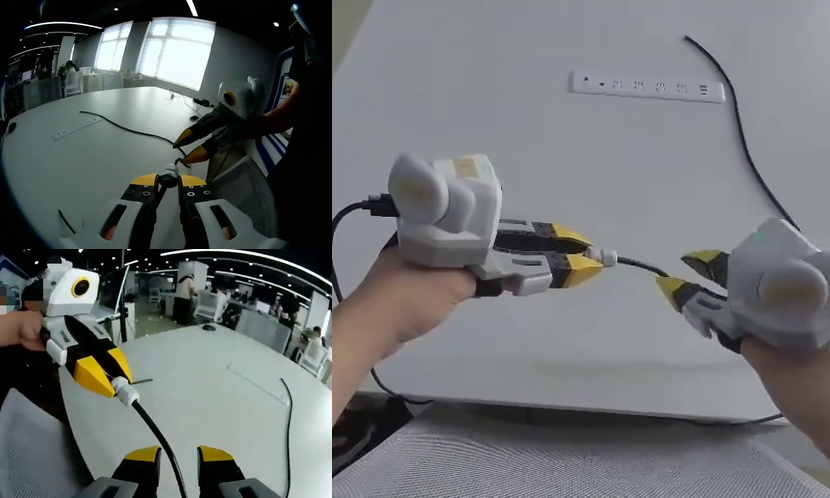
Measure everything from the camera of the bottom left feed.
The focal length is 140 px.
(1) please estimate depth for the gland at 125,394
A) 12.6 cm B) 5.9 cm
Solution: A) 12.6 cm
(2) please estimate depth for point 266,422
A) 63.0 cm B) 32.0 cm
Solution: B) 32.0 cm
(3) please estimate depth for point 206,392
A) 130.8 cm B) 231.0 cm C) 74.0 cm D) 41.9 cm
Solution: D) 41.9 cm
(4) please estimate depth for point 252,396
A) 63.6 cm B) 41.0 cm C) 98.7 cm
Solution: B) 41.0 cm
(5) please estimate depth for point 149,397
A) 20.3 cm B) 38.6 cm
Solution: B) 38.6 cm
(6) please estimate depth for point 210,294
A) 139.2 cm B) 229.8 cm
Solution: B) 229.8 cm
